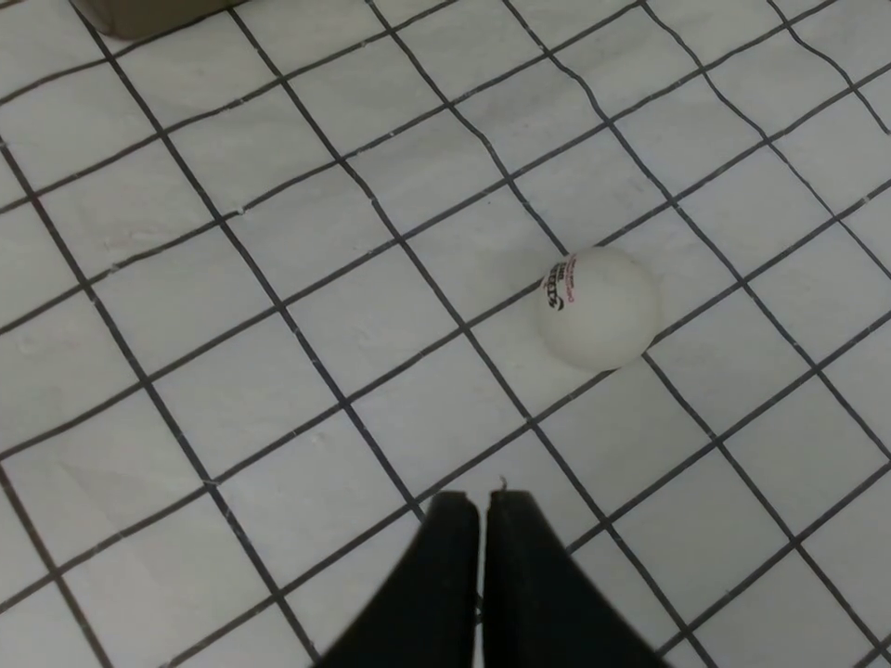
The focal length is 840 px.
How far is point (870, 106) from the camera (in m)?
0.343
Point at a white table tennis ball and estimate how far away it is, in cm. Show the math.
Position in the image: (596, 298)
Endpoints: (537, 319), (659, 299)
Size in the image = √((659 − 537)² + (319 − 299)²) = 124 px
Actual size ≈ 3.8 cm
Distance from the camera = focal length × actual size ÷ size in the image = 840 × 3.8 ÷ 124 = 25.7 cm
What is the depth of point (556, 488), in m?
0.270
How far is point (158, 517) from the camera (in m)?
0.253
